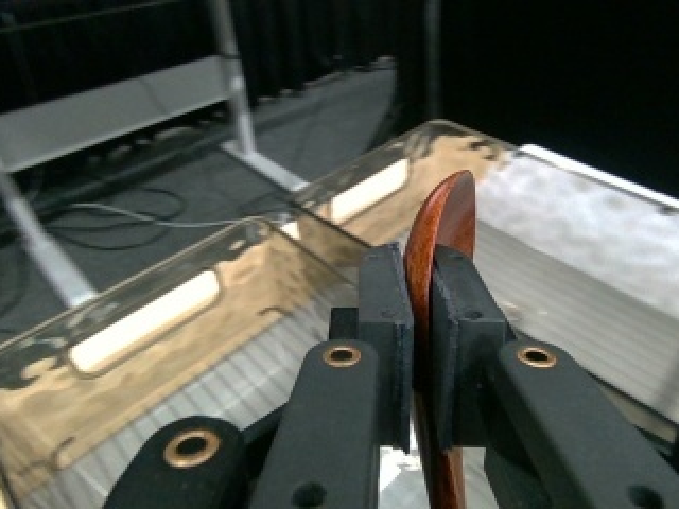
Question: Where along the depth axis is the spot at pixel (603, 198), counting from the camera, in millimeters? A rough figure will do. Just the number.
Answer: 291

Question: Assess if the spot at pixel (537, 306) is at a larger distance from the camera than the spot at pixel (30, 372).
Answer: yes

Question: Can you measure the spot at pixel (603, 198) to the spot at pixel (119, 367), in millimeters? A rough figure will do. Just the number.
Answer: 309

Question: Could you figure out which of the spot at pixel (119, 367) and the spot at pixel (43, 289) is farther away?
Answer: spot at pixel (43, 289)

Question: Let me know the depth of the spot at pixel (393, 276). In millimeters, please. A rough figure will do. Just the number.
Answer: 93

Question: So how far is the spot at pixel (43, 289) from the spot at pixel (393, 276), in millimeters? A rough figure will do. Just the number.
Answer: 1460

Question: Along the viewing direction, how far away is the spot at pixel (336, 96), in millimeters? A rough figure will do. Just the number.
Answer: 2232

Question: How far apart, point to point, are the spot at pixel (537, 306) and the spot at pixel (30, 372), in millimeters? A rough figure will do. Just the number.
Answer: 290

